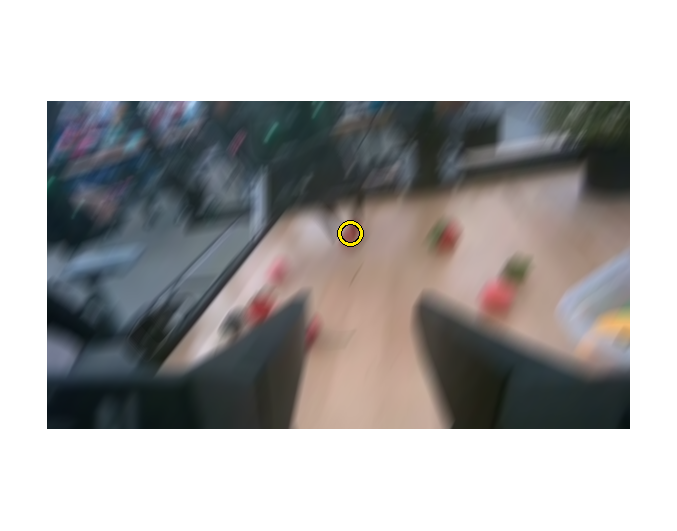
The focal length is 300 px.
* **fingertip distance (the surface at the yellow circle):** 41.7 centimeters
